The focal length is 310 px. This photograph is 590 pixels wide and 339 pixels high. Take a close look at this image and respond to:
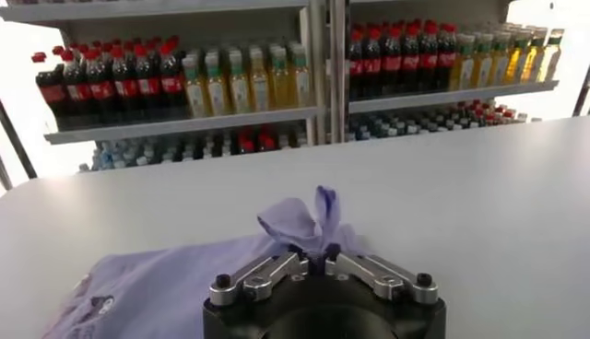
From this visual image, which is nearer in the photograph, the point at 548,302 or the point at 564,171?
the point at 548,302

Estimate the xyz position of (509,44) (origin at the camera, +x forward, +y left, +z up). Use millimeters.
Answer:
(1117, -795, 481)

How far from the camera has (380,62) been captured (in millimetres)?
1063

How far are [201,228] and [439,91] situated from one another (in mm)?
1088

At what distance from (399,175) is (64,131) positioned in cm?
105.9

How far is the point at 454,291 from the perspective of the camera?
268 millimetres

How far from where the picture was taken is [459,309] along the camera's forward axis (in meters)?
0.252

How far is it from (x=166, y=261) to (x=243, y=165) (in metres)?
0.229

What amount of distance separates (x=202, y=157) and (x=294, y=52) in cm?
50.4

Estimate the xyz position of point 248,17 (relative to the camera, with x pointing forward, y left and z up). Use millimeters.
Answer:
(1218, 188, 633)

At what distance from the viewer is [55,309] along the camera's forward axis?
275 millimetres

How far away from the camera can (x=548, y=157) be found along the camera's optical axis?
1.568 feet

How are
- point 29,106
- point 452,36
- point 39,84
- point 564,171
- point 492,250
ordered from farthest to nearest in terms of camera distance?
1. point 29,106
2. point 452,36
3. point 39,84
4. point 564,171
5. point 492,250

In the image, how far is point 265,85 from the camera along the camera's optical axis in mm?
1021

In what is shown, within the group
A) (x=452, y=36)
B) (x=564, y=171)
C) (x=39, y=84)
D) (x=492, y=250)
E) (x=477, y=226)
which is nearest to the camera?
(x=492, y=250)

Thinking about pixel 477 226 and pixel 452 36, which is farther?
pixel 452 36

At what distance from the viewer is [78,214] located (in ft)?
1.335

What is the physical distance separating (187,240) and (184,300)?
0.086m

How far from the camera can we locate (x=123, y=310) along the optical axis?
0.260 meters

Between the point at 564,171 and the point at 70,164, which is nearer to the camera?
the point at 564,171

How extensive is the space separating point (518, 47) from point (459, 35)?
8.81 inches

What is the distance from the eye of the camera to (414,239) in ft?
1.083

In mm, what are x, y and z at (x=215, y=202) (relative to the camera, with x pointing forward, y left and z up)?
(415, 109, -38)
